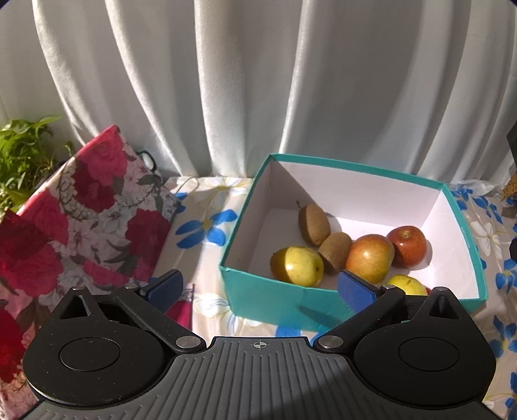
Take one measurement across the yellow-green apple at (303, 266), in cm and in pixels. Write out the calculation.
True span ≈ 6.7 cm
Opposite edges: (270, 260), (324, 270)
Apparent span = √((324 − 270)² + (270 − 260)²) = 55 px
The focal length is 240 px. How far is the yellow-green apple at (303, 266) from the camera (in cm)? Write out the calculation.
Depth = focal length × true span / apparent span = 240 × 6.7 / 55 = 29.2 cm
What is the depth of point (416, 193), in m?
0.321
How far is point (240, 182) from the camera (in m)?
0.478
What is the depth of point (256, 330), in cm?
26.8
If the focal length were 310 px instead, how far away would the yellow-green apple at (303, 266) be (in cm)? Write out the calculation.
Depth = focal length × true span / apparent span = 310 × 6.7 / 55 = 37.8 cm
